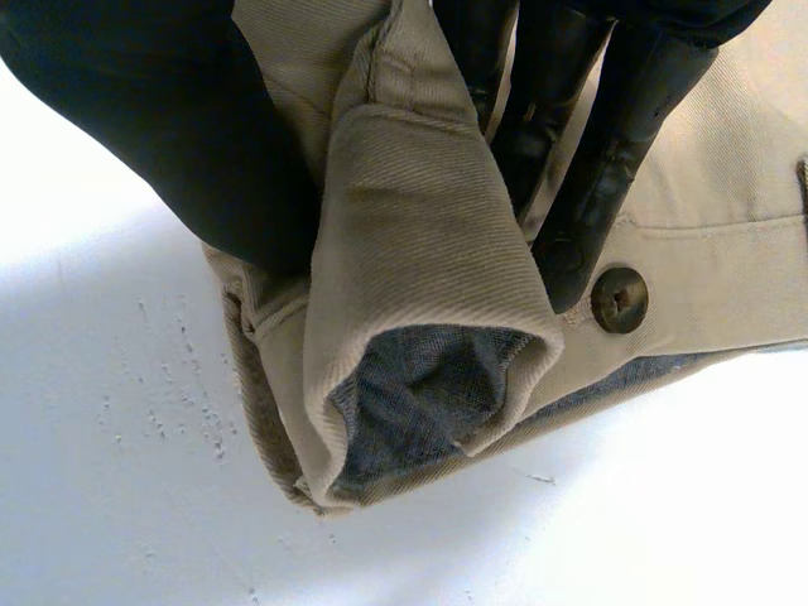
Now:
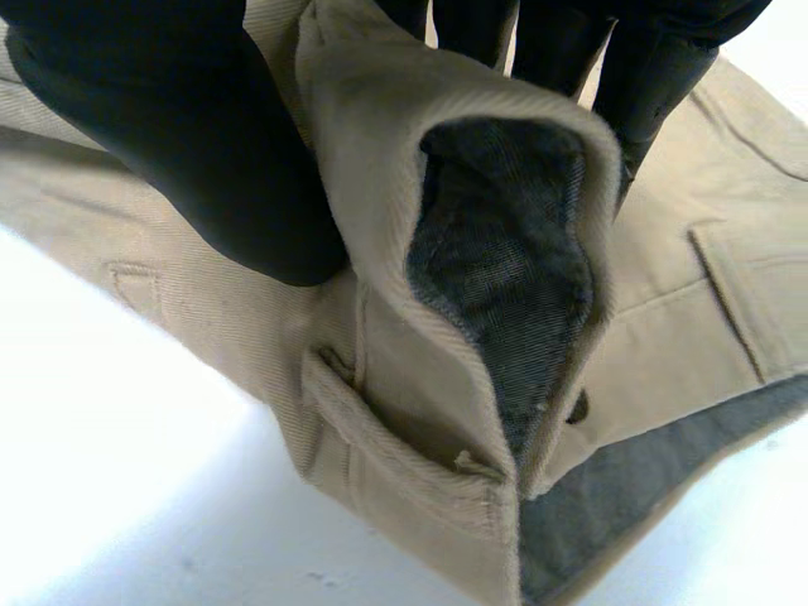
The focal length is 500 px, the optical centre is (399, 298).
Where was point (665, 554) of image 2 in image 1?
[671, 410]
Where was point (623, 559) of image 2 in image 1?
[631, 403]
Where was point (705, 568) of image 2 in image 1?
[701, 431]
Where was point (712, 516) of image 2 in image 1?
[723, 392]
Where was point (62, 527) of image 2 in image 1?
[120, 224]
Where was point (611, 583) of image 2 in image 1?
[615, 420]
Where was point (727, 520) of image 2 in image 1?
[735, 399]
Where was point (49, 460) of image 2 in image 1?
[112, 159]
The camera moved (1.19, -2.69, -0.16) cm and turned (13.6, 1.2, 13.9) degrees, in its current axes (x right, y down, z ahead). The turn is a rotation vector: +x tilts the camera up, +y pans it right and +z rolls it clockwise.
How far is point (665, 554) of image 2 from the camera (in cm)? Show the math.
Match in image 1: (671, 410)
Lens distortion: small
Without the rotation = (671, 410) rotated by (-13.6, -1.2, -13.9) degrees = (710, 466)
Parallax in y = 466 - 554 = -88 px
Pixels from centre = 466 - 298 = 168 px
Depth = (focal length * move down - pixels from centre * move ahead) / parallax = (500 * (-2.69) - 168 * (-0.16)) / (-88) = (-1345 - (-26.88)) / (-88) = -1318.12 / (-88) = 15.0 cm
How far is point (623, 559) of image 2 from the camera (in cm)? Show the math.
Match in image 1: (631, 403)
Lens distortion: small
Without the rotation = (631, 403) rotated by (-13.6, -1.2, -13.9) degrees = (668, 469)
Parallax in y = 469 - 559 = -90 px
Pixels from centre = 469 - 298 = 171 px
Depth = (focal length * move down - pixels from centre * move ahead) / parallax = (500 * (-2.69) - 171 * (-0.16)) / (-90) = (-1345 - (-27.36)) / (-90) = -1317.64 / (-90) = 14.6 cm
